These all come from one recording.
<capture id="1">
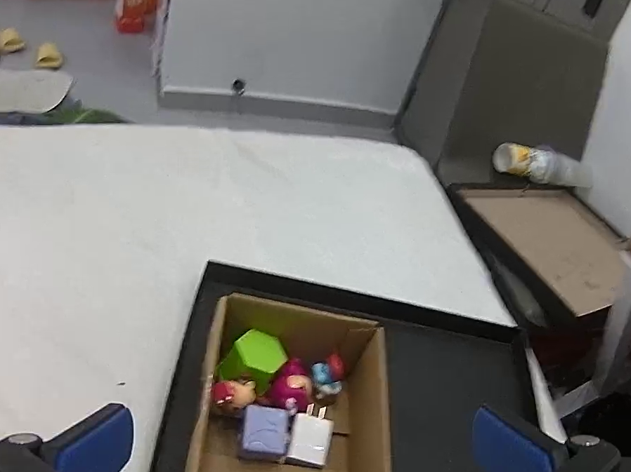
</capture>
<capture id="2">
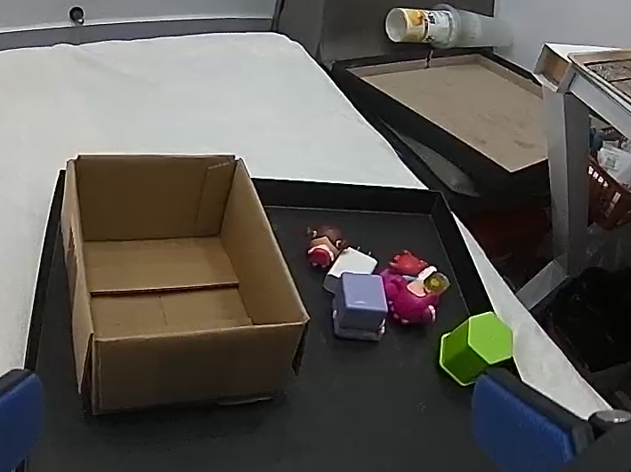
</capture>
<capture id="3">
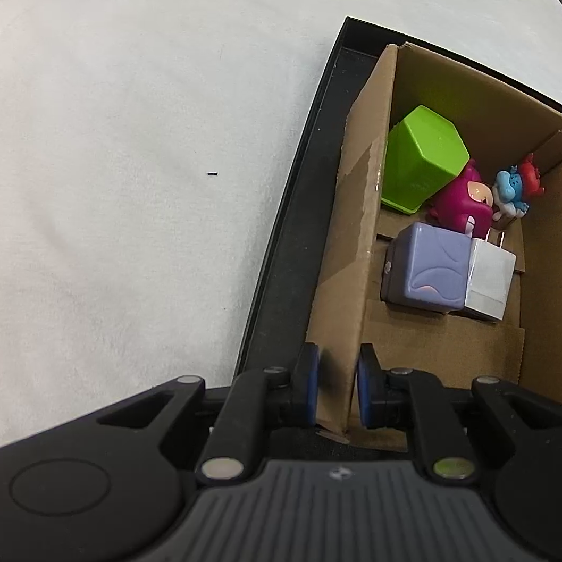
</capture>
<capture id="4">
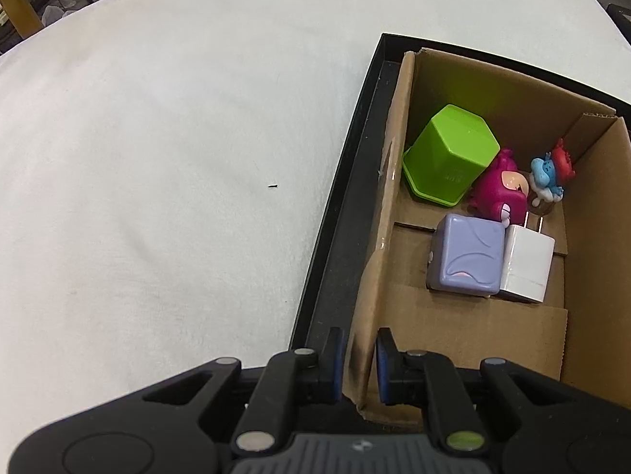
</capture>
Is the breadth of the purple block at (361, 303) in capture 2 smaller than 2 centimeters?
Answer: Nope.
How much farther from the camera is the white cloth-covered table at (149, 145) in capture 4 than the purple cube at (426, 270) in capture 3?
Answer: 7.8 centimeters.
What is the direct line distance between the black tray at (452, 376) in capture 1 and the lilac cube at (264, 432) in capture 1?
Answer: 26.7 centimeters.
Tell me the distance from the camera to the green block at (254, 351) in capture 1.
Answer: 49.0 centimeters.
